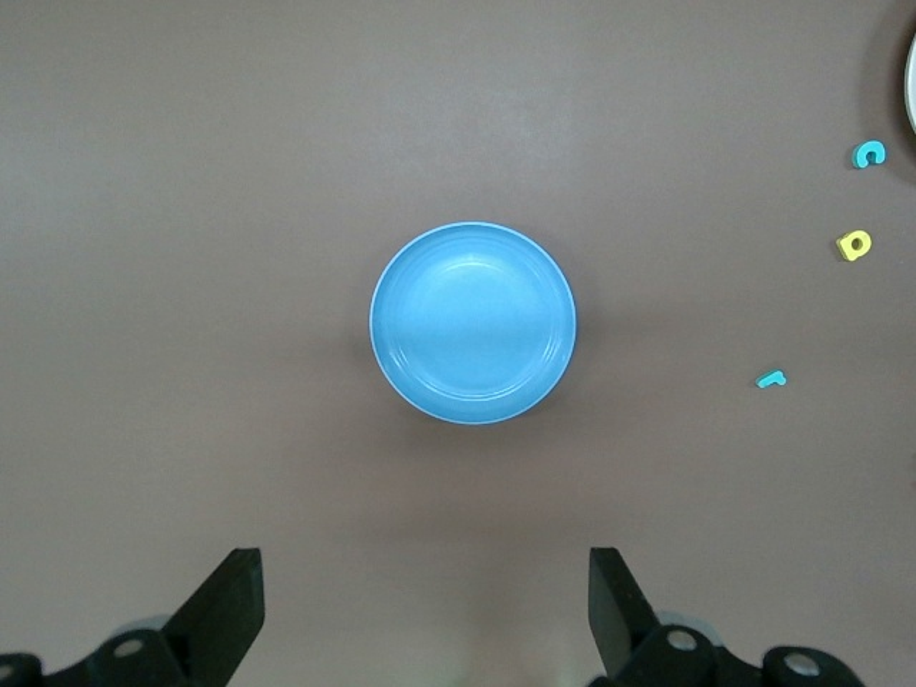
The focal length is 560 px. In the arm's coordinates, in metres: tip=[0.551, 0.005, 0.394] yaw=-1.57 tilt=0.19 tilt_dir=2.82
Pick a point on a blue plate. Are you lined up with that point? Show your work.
Blue plate: at (473, 315)
Where the gripper would land: (475, 307)
Error right in the image ≈ -0.003 m
Error up in the image ≈ -0.008 m
Image right, in the arm's axes = (cos(yaw), sin(yaw)) = (cos(-1.57), sin(-1.57)) = (0.001, -1.000)
Image up, in the arm's axes = (-sin(yaw), cos(yaw)) = (1.000, 0.001)
Move = error right × image right + error up × image up = -0.003 × (0.001, -1.000) + (-0.008) × (1.000, 0.001) = (-0.008, 0.003) m
Target = tip + move = (0.551, 0.005) + (-0.008, 0.003) = (0.543, 0.008) m
Length of the move = √((-0.008)² + 0.003²) = 0.009 m
Lined up (within 0.02 m)? 0.009 < 0.02, so yes
